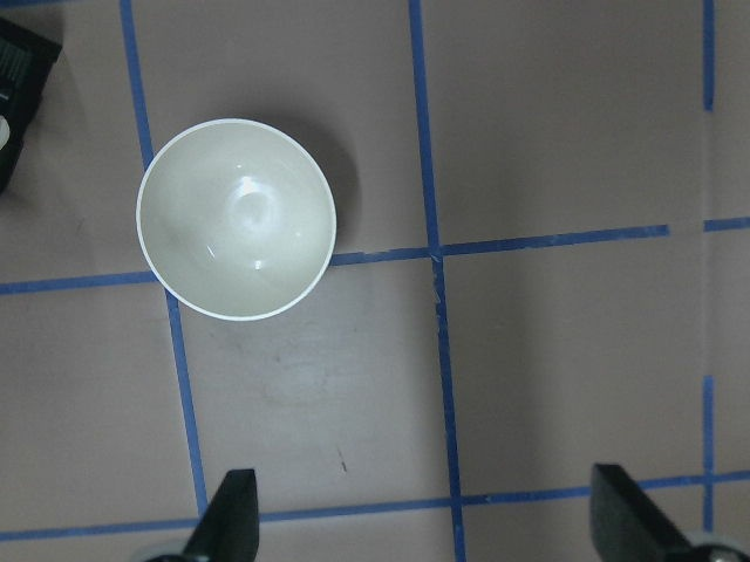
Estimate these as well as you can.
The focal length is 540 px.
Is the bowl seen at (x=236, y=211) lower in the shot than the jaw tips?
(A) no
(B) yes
A
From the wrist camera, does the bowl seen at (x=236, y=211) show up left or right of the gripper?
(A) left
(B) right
A
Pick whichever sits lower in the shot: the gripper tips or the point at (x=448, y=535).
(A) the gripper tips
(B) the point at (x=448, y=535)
B
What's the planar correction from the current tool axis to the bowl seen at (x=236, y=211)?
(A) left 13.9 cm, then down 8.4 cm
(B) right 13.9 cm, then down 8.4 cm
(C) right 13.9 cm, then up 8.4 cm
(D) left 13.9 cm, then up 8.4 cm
D
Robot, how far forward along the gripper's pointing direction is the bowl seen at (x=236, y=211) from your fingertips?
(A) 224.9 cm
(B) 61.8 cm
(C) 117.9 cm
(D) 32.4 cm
D
